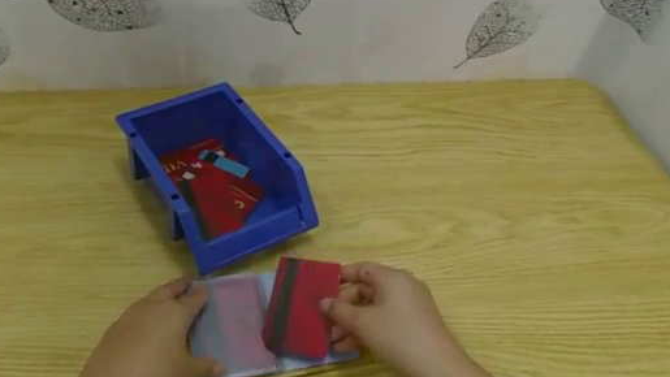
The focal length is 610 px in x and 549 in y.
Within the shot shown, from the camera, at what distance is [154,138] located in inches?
24.40

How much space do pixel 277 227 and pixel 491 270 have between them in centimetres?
20.3

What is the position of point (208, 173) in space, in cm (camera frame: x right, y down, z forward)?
(-12.7, -1.6, 60.8)

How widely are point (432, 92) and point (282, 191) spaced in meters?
0.275

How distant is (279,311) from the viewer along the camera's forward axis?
51.4 cm

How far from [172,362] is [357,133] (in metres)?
0.368

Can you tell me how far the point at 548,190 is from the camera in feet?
2.240

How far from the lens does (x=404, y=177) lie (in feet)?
2.161

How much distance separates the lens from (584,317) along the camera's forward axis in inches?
23.32

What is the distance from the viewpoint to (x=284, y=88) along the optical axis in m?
0.723

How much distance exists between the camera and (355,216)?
61.4cm

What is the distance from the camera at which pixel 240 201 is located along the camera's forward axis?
59.5 centimetres

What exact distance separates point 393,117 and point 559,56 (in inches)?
8.91

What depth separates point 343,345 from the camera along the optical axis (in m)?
0.505

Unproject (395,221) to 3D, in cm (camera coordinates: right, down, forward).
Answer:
(5.7, 3.4, 61.8)

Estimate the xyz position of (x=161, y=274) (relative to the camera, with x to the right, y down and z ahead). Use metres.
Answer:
(-0.154, 0.085, 0.540)

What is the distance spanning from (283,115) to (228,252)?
0.229 meters

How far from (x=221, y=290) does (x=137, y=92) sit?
311 mm
